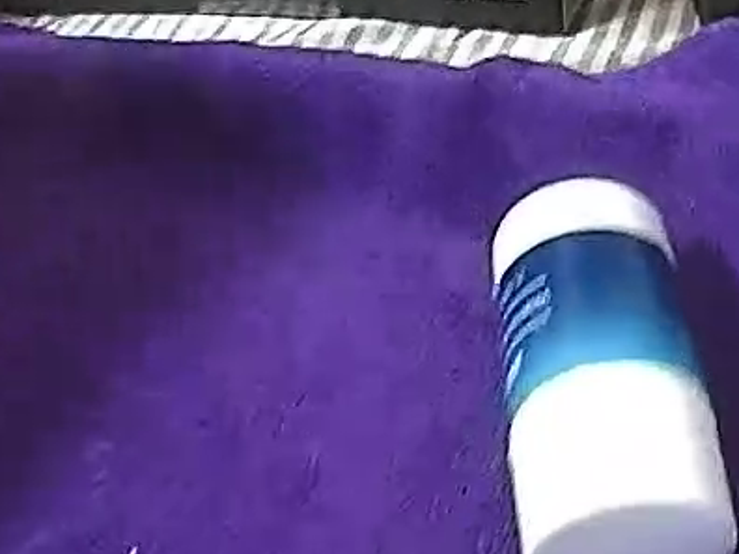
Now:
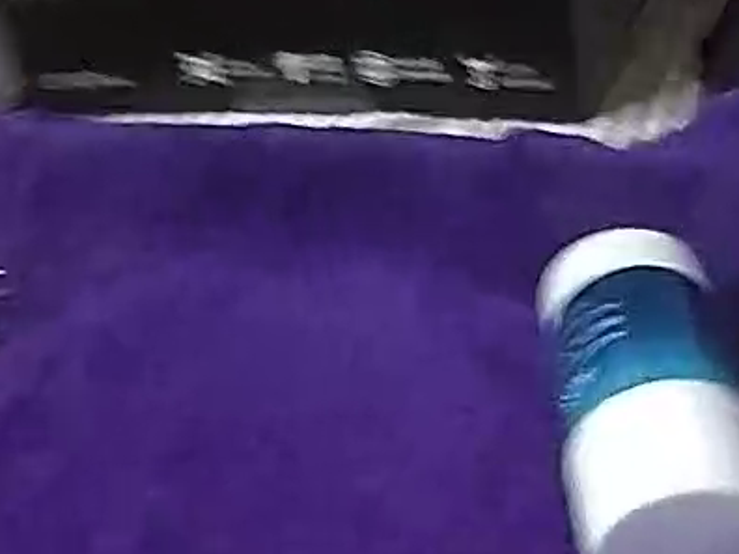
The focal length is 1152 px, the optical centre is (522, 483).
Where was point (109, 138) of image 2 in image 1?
[49, 53]
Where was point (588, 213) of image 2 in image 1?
[556, 156]
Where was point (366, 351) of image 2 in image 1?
[319, 295]
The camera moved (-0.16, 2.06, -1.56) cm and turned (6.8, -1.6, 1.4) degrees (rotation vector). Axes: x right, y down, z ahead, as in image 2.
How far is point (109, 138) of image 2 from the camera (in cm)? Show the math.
In image 1: (49, 53)
Lens distortion: too large to triangulate
Depth by eye ≈ 30.0 cm
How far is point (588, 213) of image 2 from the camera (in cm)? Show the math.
In image 1: (556, 156)
Lens distortion: too large to triangulate
Depth by eye ≈ 26.3 cm
